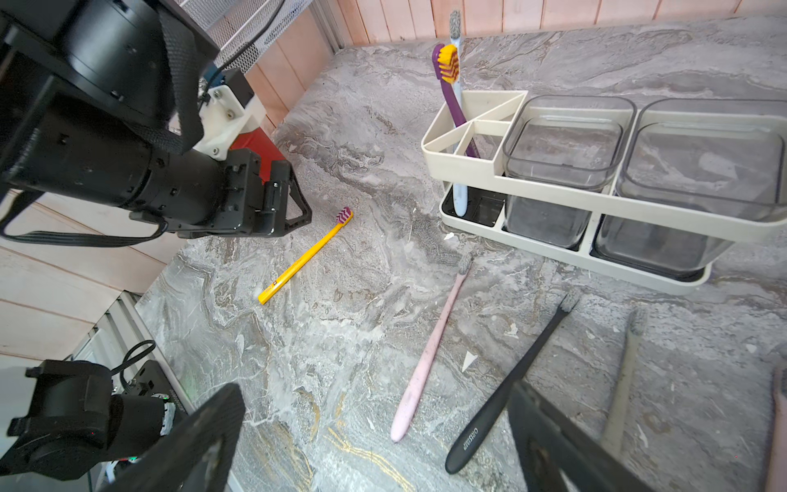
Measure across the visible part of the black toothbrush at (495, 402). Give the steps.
Real size ≈ 18.6 cm
Endpoints: (448, 472), (573, 289)
Size in pixels = √((573 - 448)² + (472 - 289)²) = 222 px
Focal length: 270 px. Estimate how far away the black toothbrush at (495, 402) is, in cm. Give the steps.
Distance from the camera = focal length × real size / size in pixels = 270 × 18.6 / 222 = 22.6 cm
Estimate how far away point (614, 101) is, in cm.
21.0
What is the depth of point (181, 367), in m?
0.40
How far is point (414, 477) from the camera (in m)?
0.24
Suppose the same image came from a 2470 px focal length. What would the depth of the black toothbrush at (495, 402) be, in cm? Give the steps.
Distance from the camera = focal length × real size / size in pixels = 2470 × 18.6 / 222 = 206.9 cm
